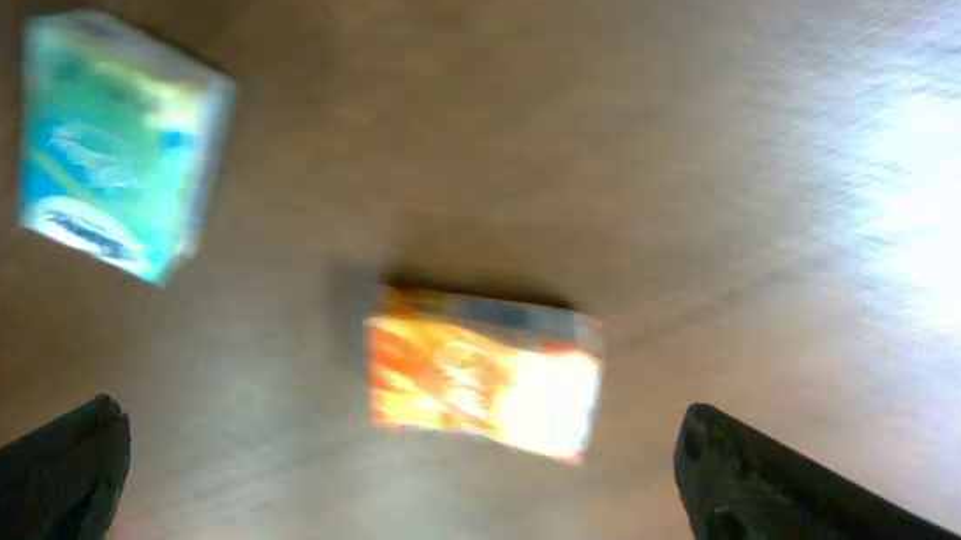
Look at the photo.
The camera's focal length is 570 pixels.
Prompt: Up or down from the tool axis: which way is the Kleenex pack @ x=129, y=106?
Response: up

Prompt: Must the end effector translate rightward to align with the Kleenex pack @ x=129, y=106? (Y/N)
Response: N

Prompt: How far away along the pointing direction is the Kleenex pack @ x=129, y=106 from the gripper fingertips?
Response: 86 millimeters

